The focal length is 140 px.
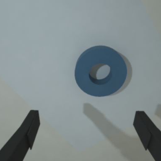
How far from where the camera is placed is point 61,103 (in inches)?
9.48

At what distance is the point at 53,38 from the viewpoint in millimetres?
196

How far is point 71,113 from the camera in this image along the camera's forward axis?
0.25 m

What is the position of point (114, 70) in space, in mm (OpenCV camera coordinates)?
(45, -13, 193)

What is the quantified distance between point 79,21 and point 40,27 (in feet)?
0.17

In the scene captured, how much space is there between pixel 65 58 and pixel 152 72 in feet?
0.42

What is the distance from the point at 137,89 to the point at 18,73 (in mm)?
188

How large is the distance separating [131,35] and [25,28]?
14.3cm

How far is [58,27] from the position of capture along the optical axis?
0.19 meters

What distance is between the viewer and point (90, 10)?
180mm

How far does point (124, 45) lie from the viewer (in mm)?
197

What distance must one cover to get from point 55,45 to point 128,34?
0.10 meters

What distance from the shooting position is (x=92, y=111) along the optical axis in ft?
0.81

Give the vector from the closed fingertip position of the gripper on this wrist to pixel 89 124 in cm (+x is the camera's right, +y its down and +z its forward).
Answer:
(1.0, 4.2, 11.2)

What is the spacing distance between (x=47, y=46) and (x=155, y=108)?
0.652ft

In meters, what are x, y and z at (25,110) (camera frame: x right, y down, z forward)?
(-0.097, 0.054, 0.250)

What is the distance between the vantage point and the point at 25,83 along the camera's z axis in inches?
8.94

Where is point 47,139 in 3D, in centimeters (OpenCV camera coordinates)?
(-6.4, 11.4, 27.6)

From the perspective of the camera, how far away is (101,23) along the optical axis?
186mm
